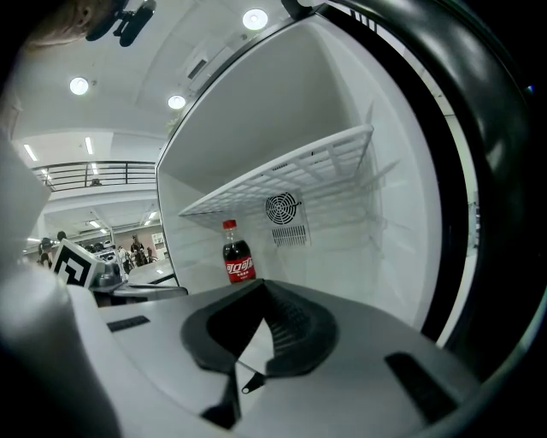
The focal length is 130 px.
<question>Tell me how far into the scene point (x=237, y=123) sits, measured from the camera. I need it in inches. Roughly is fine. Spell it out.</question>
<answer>seven inches</answer>
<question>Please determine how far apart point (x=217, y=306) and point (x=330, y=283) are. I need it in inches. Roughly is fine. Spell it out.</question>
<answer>eleven inches</answer>
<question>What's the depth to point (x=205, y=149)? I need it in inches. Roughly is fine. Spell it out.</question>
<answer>nine inches</answer>
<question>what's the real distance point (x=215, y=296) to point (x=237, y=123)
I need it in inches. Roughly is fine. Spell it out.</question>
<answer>nine inches</answer>
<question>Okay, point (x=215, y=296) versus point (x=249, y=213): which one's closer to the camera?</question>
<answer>point (x=215, y=296)</answer>
